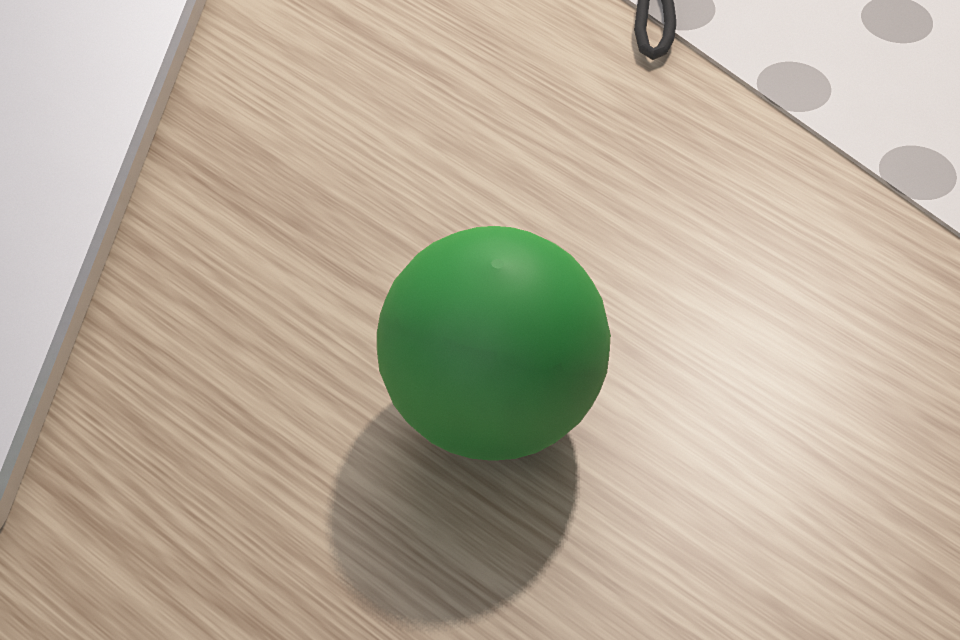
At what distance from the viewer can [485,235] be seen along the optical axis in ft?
1.499

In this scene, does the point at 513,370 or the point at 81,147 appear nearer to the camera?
the point at 513,370

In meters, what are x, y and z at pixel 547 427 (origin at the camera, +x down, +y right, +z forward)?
(0.025, 0.016, 0.453)

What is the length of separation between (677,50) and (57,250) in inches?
7.79

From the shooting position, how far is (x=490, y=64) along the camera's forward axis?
57.8 cm

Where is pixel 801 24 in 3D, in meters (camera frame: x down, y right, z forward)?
(-0.090, 0.098, 0.592)

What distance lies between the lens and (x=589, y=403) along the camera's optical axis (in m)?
0.460

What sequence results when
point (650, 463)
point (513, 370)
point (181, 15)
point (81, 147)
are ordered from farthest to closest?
point (181, 15)
point (81, 147)
point (650, 463)
point (513, 370)

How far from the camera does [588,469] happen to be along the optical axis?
480mm

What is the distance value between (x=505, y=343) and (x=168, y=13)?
0.189m

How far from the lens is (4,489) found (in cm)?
45.9

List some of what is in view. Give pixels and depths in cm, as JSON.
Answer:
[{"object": "ball", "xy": [493, 343], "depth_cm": 44.1}]

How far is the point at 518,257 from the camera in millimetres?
450

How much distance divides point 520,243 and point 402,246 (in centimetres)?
8.0

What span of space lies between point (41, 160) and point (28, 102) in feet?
0.079

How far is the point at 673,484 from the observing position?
0.478 meters

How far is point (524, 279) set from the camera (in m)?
0.446

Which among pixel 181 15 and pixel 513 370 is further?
pixel 181 15
